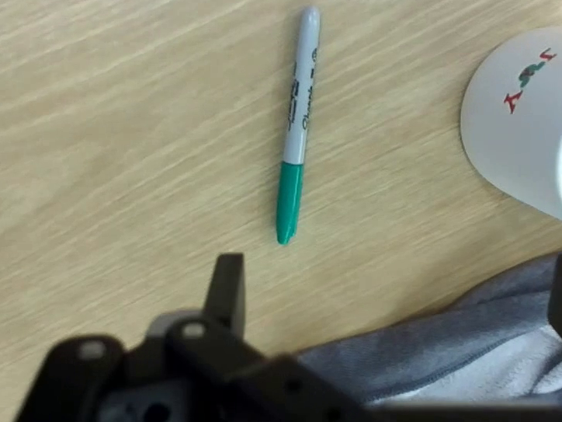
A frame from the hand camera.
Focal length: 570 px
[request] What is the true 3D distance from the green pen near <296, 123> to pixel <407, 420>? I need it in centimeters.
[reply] About 24.2 centimetres.
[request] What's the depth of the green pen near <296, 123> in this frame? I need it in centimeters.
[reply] The green pen near <296, 123> sits about 31.9 centimetres away.
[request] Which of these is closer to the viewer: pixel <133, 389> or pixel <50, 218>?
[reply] The nearer one is pixel <133, 389>.
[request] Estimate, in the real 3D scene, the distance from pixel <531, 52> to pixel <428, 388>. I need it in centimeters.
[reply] Estimated: 23.3 centimetres.
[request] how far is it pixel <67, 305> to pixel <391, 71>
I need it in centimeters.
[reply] Around 24.4 centimetres, point to point.
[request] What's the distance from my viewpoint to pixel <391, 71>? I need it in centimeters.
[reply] Maybe 32.7 centimetres.
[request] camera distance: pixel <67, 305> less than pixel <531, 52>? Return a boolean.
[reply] false
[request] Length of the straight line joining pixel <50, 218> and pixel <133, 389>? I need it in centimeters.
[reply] Looks like 25.4 centimetres.
